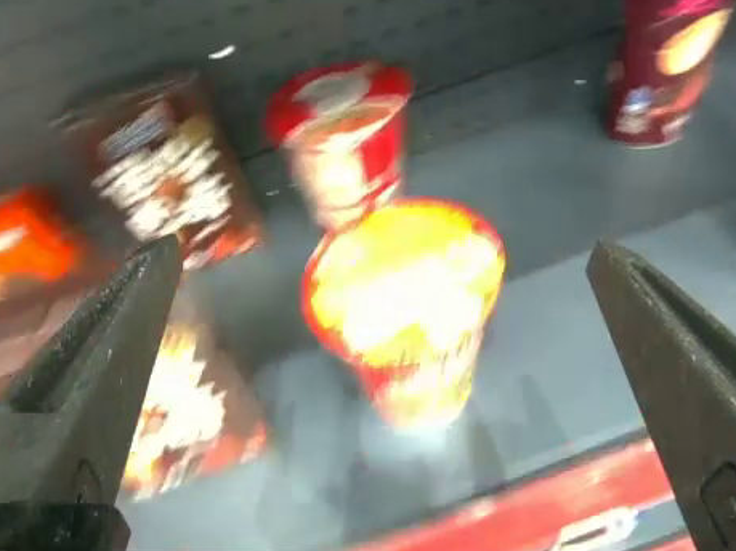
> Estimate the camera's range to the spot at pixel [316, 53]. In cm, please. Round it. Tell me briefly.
Roughly 39 cm.
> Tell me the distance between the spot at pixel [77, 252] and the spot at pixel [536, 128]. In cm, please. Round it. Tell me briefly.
The distance is about 39 cm.
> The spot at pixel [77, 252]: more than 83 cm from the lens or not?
No.
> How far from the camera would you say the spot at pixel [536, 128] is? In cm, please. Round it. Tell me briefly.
Maybe 48 cm.
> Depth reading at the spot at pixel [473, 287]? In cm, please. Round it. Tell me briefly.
Approximately 24 cm.
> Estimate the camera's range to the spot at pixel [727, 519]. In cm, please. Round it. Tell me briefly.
Approximately 8 cm.
